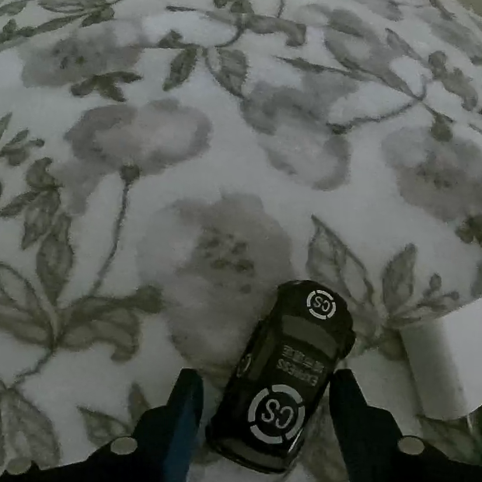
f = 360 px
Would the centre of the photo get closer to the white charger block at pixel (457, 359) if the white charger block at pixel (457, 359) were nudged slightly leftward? Yes
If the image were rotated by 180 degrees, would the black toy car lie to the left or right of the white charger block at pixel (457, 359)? Right
